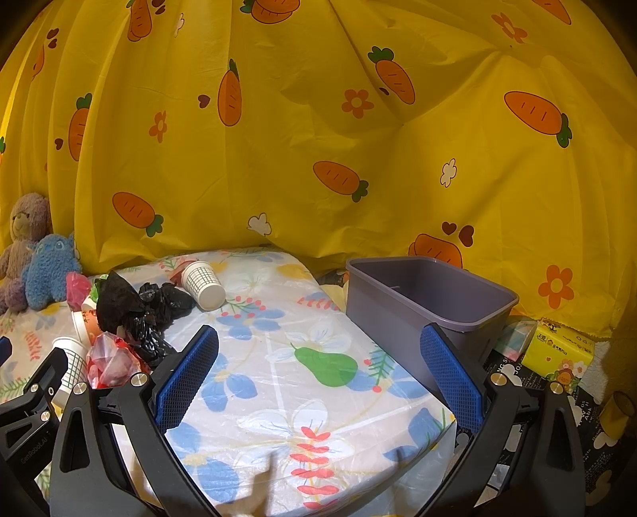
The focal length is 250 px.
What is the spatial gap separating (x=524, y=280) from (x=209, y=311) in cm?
60.7

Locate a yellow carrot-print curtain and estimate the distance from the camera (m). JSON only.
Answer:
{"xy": [319, 139], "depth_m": 0.597}

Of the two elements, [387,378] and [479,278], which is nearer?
[387,378]

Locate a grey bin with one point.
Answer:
(418,302)

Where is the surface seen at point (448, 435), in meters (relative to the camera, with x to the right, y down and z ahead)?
(0.140, 0.186, 0.183)

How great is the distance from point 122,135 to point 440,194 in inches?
31.87

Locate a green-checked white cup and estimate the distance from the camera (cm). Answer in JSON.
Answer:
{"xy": [203, 284], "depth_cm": 37.1}

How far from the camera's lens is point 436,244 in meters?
0.558

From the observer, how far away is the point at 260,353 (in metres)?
0.298

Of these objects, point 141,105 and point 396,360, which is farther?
point 141,105

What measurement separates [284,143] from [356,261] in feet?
1.270

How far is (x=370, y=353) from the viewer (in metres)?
0.299

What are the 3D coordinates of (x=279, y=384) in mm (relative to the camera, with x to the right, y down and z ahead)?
(-41, 140, 250)

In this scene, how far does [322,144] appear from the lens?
60.1 centimetres

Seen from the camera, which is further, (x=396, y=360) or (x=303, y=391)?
(x=396, y=360)

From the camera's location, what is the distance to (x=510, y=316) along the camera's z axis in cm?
36.5

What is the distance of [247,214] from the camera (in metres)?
0.538

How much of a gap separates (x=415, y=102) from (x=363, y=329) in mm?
559

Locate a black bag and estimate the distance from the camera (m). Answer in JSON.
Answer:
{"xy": [135, 306], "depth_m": 0.255}

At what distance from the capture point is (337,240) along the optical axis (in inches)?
27.50

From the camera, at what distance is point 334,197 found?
0.663 metres
